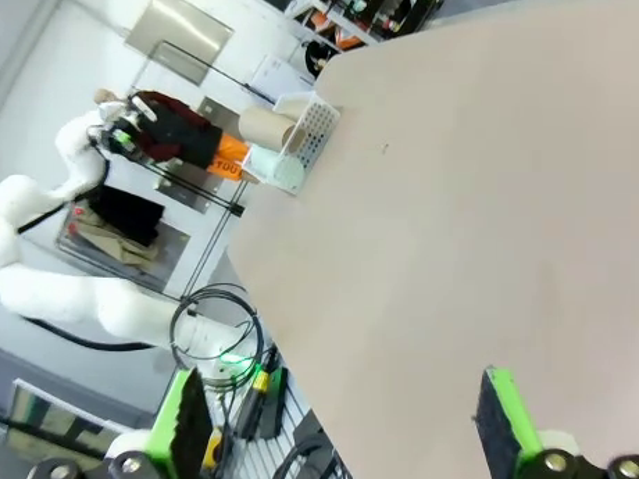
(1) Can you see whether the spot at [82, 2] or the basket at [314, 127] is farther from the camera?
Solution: It would be the spot at [82, 2].
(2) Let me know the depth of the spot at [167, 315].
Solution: I'd estimate 43.4 inches.
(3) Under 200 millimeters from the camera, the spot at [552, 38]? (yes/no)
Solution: No.
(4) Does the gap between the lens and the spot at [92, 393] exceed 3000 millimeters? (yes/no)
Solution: Yes.
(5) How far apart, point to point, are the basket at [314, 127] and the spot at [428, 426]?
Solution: 27.4 inches or so.
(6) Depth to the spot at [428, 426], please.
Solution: Depth: 17.3 inches.
